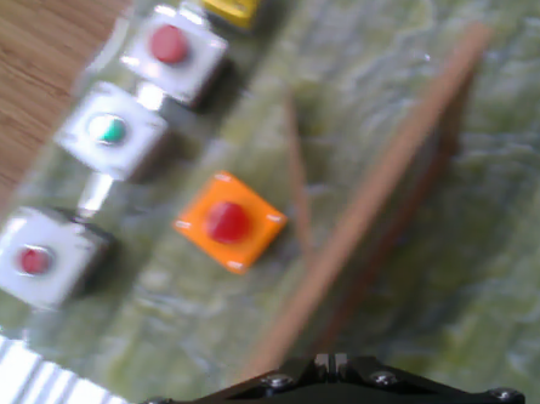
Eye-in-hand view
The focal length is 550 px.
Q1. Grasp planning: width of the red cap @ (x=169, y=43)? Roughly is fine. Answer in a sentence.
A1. To grasp the red cap @ (x=169, y=43), the gripper must open about 4 centimeters.

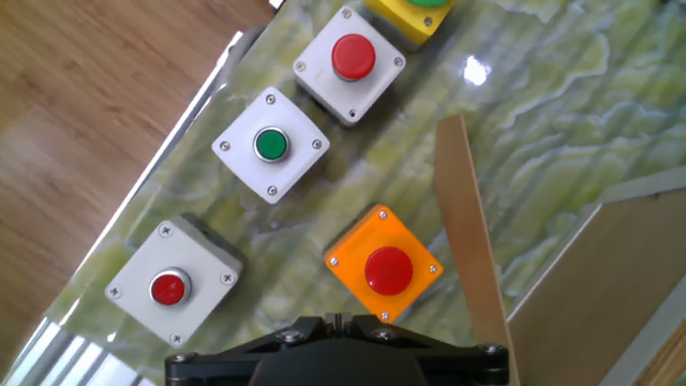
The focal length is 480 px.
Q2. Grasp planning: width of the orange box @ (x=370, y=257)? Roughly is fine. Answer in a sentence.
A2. To grasp the orange box @ (x=370, y=257), the gripper must open about 8 centimeters.

